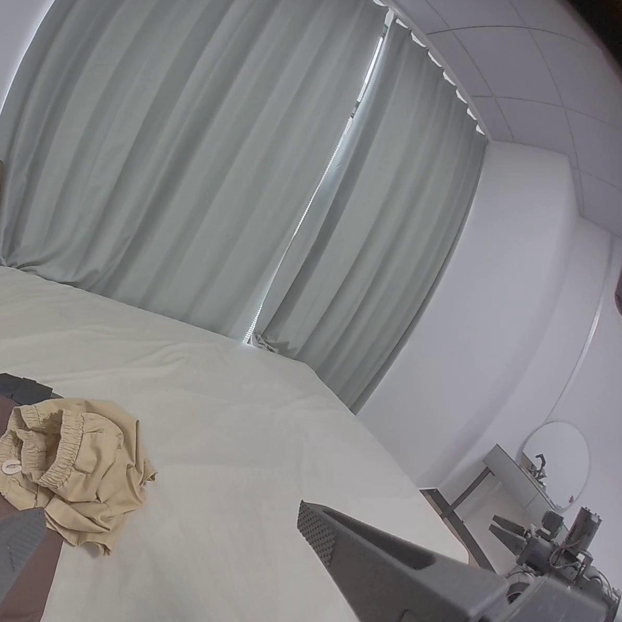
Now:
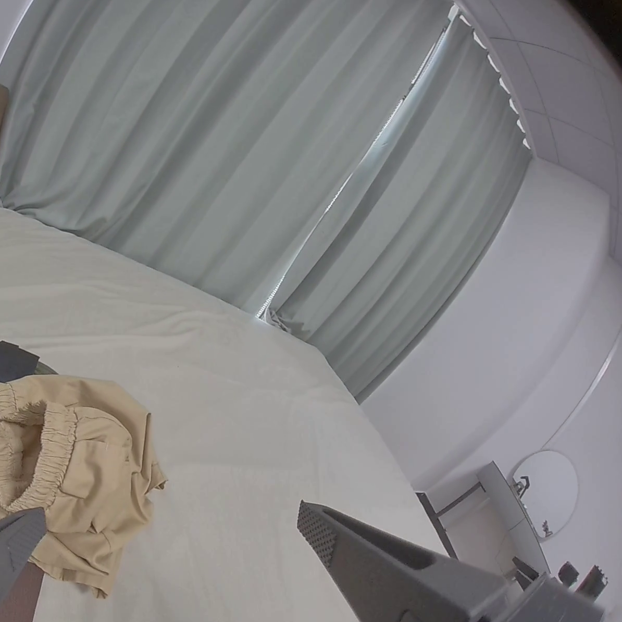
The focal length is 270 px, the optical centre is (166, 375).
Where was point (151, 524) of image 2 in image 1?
[146, 507]
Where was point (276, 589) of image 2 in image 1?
[261, 563]
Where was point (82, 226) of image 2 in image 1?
[78, 278]
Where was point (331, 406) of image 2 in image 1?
[318, 413]
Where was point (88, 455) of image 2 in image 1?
[92, 442]
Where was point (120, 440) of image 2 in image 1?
[113, 432]
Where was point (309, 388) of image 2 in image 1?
[295, 400]
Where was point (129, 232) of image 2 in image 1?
[120, 279]
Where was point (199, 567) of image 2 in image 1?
[188, 541]
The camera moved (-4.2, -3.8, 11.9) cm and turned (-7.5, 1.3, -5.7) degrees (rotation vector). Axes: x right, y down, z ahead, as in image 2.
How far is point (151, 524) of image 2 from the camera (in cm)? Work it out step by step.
Match in image 1: (146, 507)
Lens distortion: too large to triangulate
Depth ≈ 33.6 cm
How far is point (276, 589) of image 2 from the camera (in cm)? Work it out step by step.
Match in image 1: (261, 563)
Lens distortion: too large to triangulate
Depth ≈ 33.1 cm
